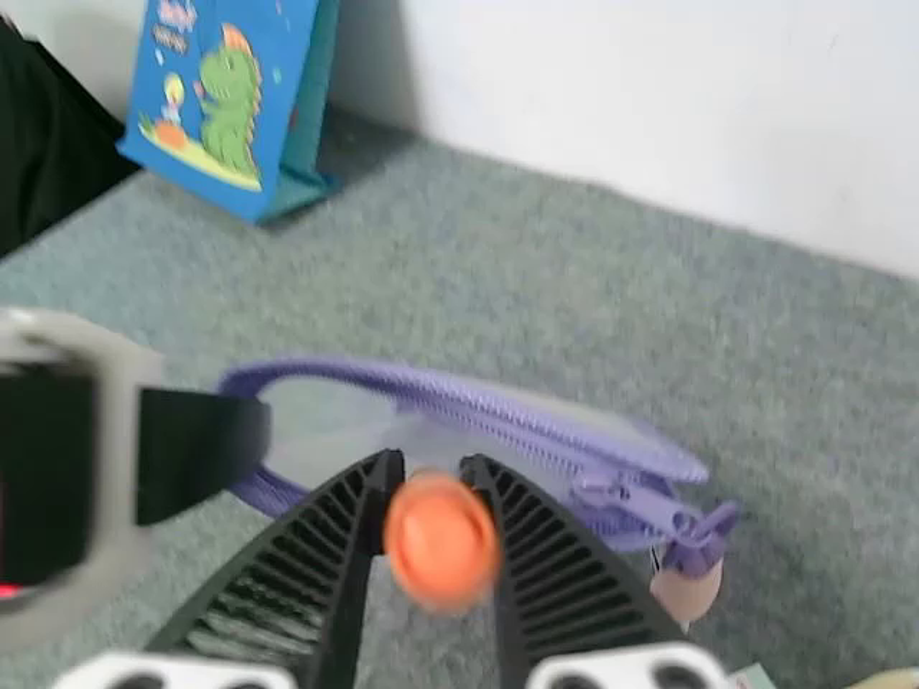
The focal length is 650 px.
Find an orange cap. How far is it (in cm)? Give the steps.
Pixel: (438, 541)
Edge pixels: (385, 541), (497, 541)
Span in the image = 497 − 385 = 112 px
Physical span ≈ 1.8 cm
Distance from the camera = focal length × physical span ÷ span in the image = 650 × 1.8 ÷ 112 = 10.4 cm
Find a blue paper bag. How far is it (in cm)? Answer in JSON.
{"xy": [230, 101], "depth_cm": 49.6}
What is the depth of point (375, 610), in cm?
29.9
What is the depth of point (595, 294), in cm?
41.2
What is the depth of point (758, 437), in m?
0.33
